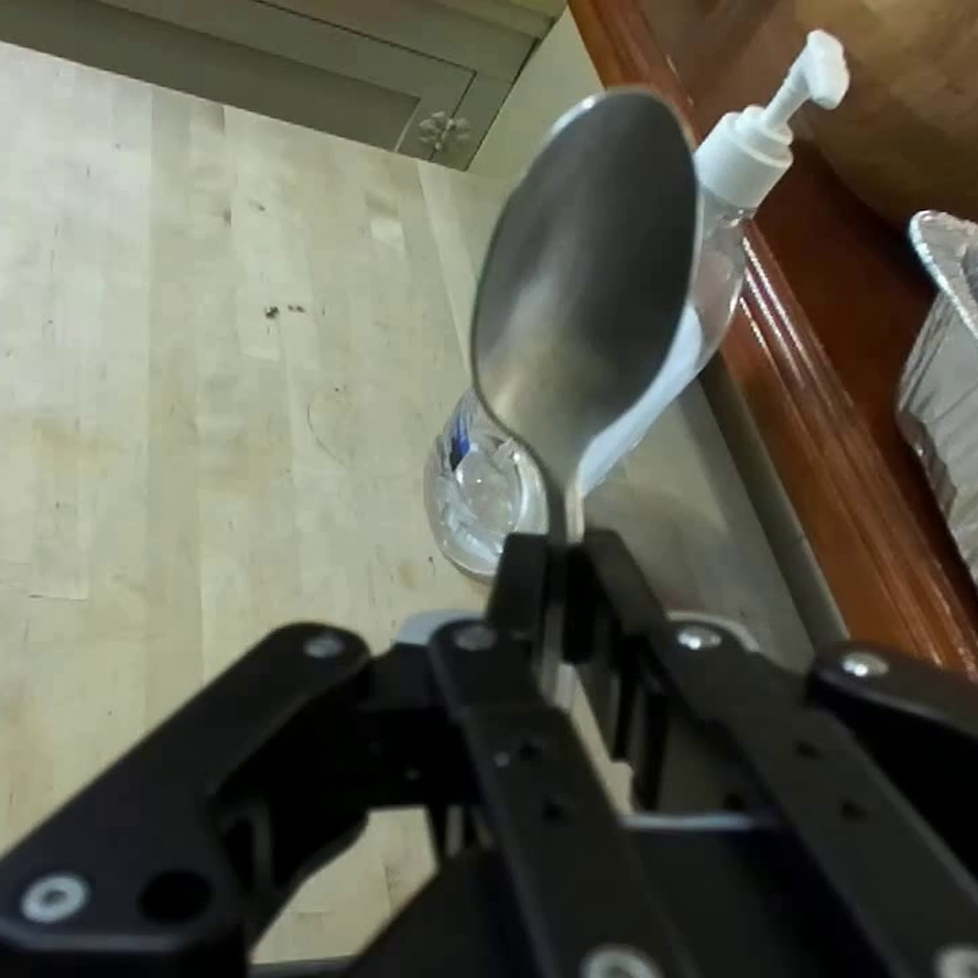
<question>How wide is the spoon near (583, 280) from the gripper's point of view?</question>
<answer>~3.3 centimetres.</answer>
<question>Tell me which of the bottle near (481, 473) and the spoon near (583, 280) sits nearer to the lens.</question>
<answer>The spoon.</answer>
